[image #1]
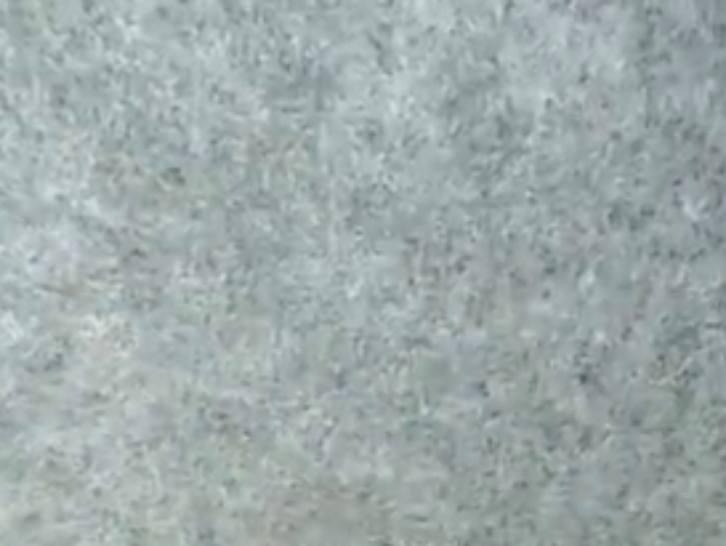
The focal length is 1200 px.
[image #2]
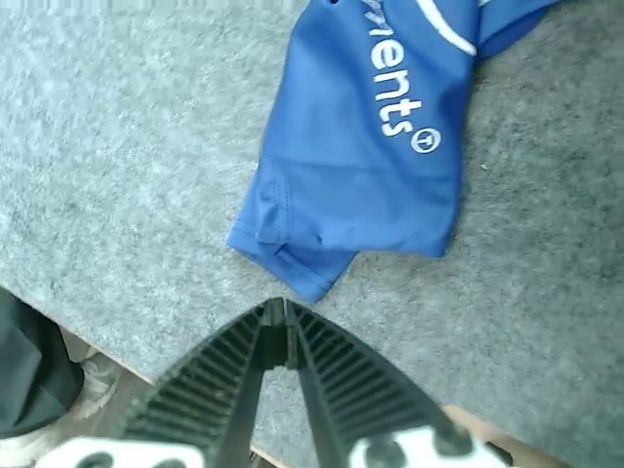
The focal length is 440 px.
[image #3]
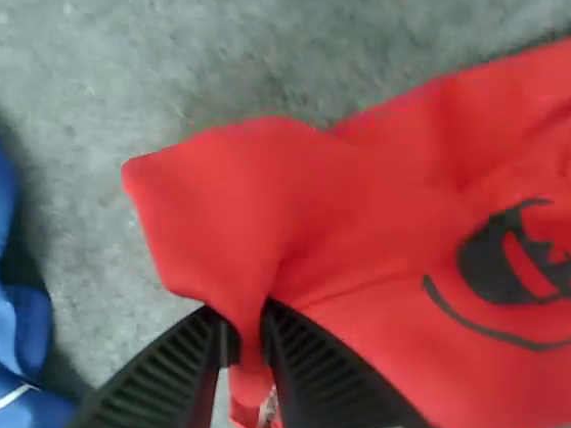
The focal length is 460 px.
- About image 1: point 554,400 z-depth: 9.1 in
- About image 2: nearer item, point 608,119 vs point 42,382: point 608,119
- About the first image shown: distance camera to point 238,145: 8.9 in
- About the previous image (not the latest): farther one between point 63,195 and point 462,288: point 63,195
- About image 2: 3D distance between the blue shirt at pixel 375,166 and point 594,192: 4.6 in
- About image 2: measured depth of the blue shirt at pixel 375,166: 9.2 in
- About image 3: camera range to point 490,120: 7.6 in
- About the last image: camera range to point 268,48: 8.7 in
